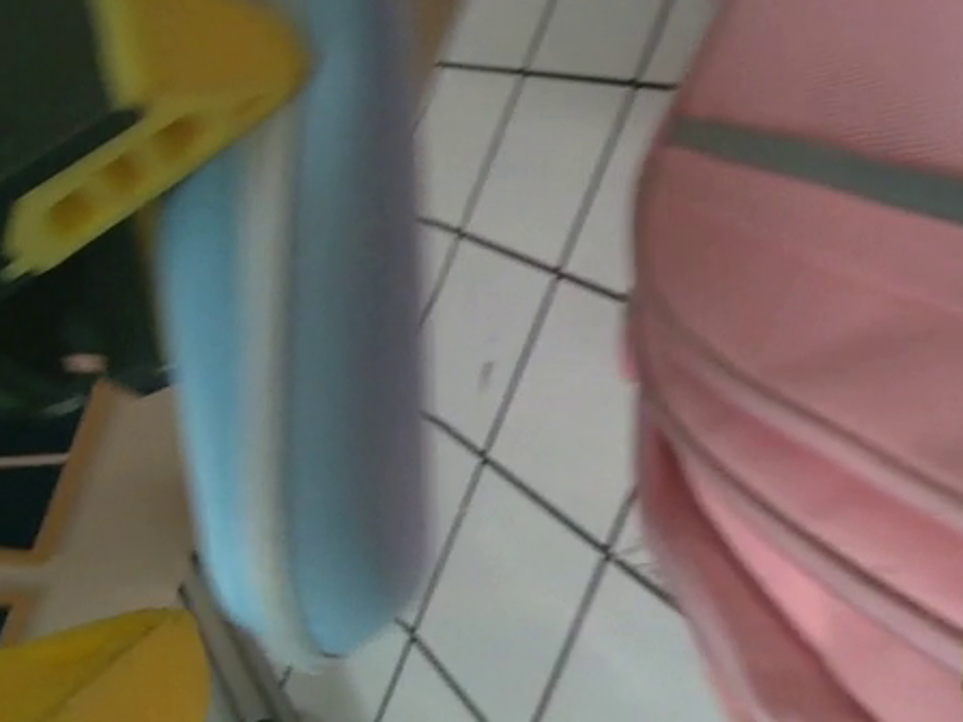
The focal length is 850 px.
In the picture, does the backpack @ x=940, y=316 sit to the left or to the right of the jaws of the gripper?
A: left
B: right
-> B
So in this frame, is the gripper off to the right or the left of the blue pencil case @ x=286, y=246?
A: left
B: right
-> B
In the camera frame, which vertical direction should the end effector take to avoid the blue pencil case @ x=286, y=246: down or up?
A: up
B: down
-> B
